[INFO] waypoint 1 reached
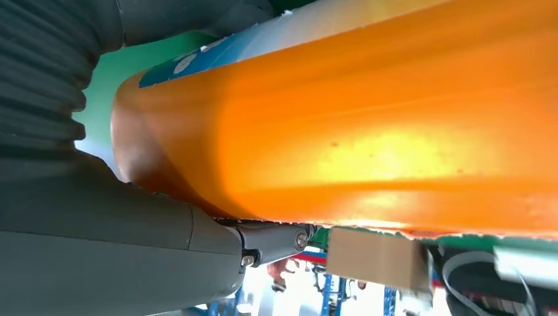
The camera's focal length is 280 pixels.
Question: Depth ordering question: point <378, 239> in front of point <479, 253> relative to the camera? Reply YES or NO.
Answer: NO

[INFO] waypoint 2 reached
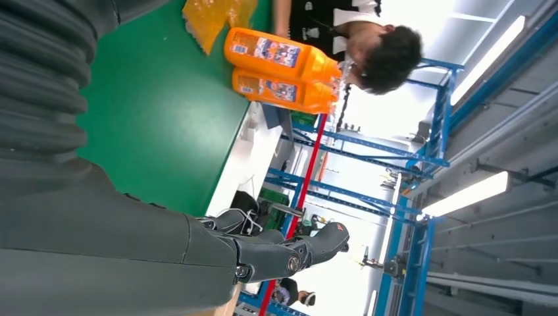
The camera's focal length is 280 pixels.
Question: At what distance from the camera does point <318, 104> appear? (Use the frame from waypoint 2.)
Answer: 70.6 cm

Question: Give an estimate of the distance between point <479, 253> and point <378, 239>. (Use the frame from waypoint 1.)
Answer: 20.2 cm

